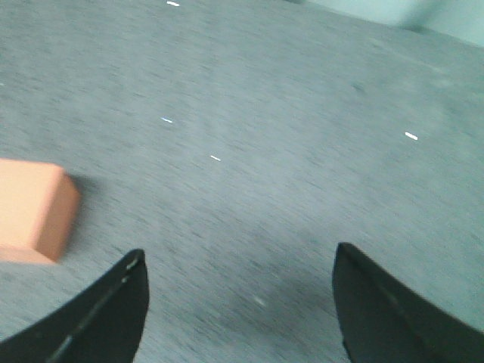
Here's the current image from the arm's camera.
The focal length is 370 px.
Input: Moving forward 0.06 m along where it's aimed, does the hand stay short of the orange cube?
Output: yes
Input: Measure the sideways offset of the orange cube from the jaws.
Output: left 0.142 m
